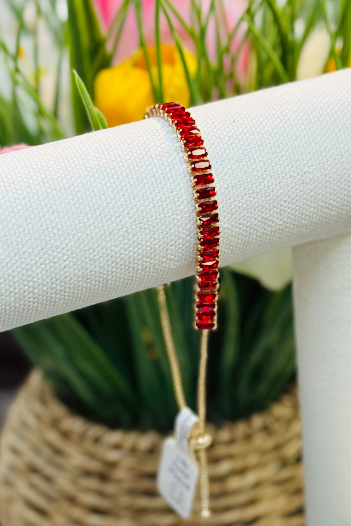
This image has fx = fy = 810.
<question>Is the gold chain nearer to the camera than the red gemstone bracelet, or the other way round?</question>
<answer>The red gemstone bracelet</answer>
<question>Report the longest visible dimension of the white price tag at x=179, y=466.</question>
<answer>1.2 in</answer>
<question>I need the actual distance from the white price tag at x=179, y=466 to the red gemstone bracelet at x=202, y=209, not the on-screen one.</question>
<answer>3.7 in</answer>
<question>The red gemstone bracelet: how wide?</question>
<answer>0.2 in</answer>
<question>What's the minimum gripper opening that fits around the white price tag at x=179, y=466?</question>
<answer>0.5 in</answer>
<question>Compute the depth of the white price tag at x=179, y=466 in camera coordinates.</question>
<answer>9.3 in</answer>
